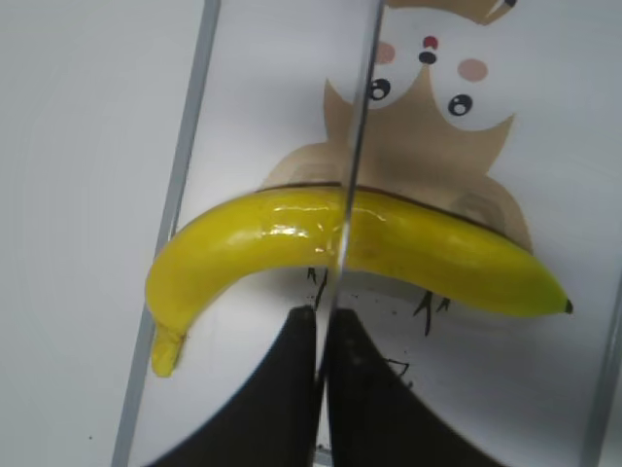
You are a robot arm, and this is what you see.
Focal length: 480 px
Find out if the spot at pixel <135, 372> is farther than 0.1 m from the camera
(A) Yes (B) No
A
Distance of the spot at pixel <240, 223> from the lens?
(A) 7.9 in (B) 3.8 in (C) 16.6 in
A
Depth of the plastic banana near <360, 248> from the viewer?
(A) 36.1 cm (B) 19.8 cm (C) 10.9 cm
B
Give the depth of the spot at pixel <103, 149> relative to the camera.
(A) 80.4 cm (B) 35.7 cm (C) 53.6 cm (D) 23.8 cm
D
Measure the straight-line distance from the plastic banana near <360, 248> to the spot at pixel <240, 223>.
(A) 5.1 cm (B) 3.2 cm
A
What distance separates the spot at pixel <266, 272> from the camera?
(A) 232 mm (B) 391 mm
A
